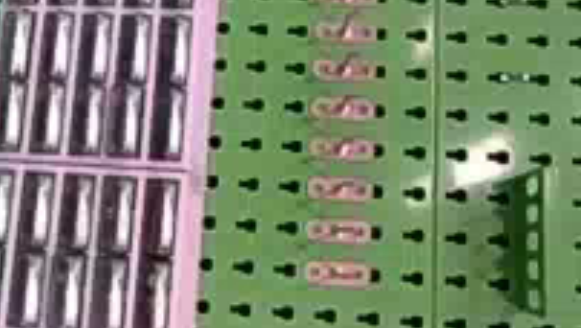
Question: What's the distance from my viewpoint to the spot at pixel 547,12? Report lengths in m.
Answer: Approx. 0.800m

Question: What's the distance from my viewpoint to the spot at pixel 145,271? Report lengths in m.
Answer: Approx. 0.592m

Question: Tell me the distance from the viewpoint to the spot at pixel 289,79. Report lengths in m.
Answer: Approx. 0.781m

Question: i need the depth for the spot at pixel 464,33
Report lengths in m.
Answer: Approx. 0.795m

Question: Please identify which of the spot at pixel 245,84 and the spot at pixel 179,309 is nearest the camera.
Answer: The spot at pixel 179,309

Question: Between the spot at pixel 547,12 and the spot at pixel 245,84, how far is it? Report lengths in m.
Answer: Approx. 0.388m

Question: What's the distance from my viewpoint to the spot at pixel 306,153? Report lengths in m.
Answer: Approx. 0.768m

